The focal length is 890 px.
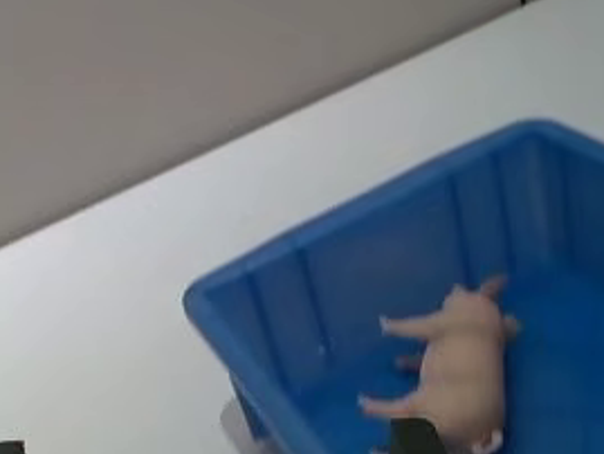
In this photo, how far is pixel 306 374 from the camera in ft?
1.219

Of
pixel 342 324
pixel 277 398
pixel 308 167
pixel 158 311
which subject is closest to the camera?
pixel 277 398

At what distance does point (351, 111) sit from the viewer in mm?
589

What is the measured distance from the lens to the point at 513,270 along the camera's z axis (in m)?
0.410

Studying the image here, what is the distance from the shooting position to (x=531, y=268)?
0.414 meters

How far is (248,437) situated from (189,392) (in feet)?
0.133

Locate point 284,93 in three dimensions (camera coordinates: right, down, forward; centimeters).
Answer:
(-1.3, -9.2, 60.9)

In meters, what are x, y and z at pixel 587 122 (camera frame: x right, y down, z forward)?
(0.156, -0.059, 0.519)

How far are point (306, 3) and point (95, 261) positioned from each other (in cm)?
22.6

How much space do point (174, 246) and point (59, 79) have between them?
12.8cm

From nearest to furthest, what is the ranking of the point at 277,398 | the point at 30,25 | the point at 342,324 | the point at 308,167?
the point at 277,398, the point at 342,324, the point at 30,25, the point at 308,167

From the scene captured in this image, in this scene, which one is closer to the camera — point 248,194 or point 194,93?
point 248,194

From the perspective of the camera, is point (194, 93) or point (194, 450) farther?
point (194, 93)

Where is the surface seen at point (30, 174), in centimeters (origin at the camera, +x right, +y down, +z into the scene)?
(-17.0, -3.3, 53.7)

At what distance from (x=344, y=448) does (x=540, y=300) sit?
4.49 inches

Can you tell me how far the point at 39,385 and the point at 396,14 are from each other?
1.176 ft

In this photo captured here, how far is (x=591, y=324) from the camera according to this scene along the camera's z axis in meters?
0.384

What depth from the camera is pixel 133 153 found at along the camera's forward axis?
1.864 feet

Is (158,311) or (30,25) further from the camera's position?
(30,25)

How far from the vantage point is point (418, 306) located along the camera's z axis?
0.390m

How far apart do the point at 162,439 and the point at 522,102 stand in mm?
300

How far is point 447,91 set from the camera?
58.5cm

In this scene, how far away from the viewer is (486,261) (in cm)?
40.0
